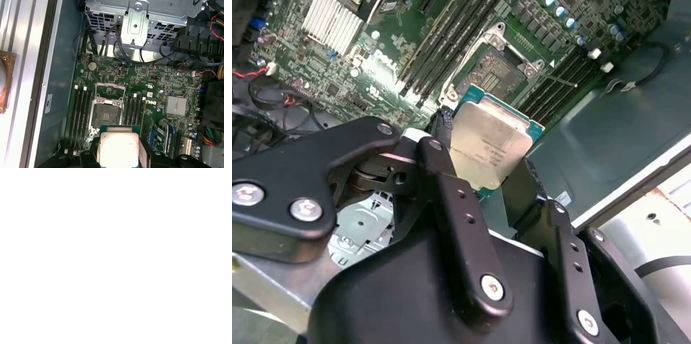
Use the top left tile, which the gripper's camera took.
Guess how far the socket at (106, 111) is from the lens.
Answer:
About 32.8 cm
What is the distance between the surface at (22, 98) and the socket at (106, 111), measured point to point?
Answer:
About 21.9 cm
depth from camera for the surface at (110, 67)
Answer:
About 33.5 cm
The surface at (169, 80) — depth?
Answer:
About 33.4 cm
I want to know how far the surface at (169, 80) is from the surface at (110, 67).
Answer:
About 14.7 cm
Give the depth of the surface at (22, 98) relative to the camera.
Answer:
About 35.3 cm
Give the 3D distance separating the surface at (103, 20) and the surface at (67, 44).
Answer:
About 9.6 cm
